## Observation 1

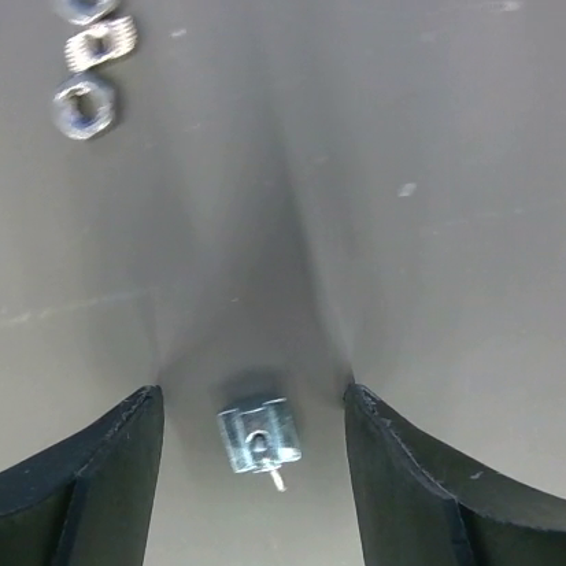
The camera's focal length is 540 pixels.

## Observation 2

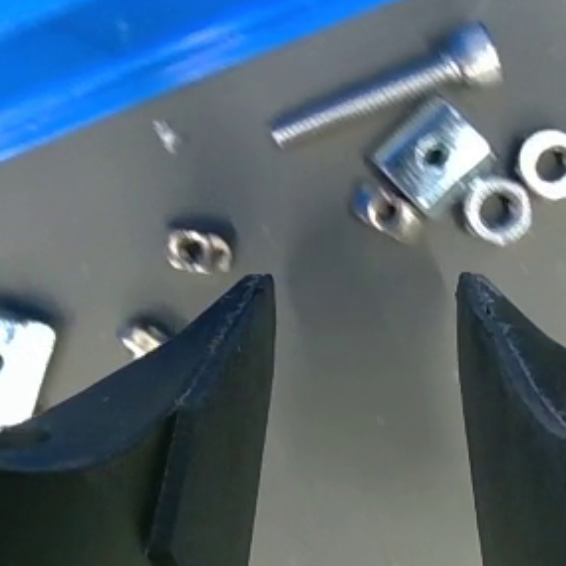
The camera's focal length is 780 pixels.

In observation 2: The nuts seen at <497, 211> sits 6 in from the camera.
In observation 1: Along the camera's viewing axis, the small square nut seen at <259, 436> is 6 in out.
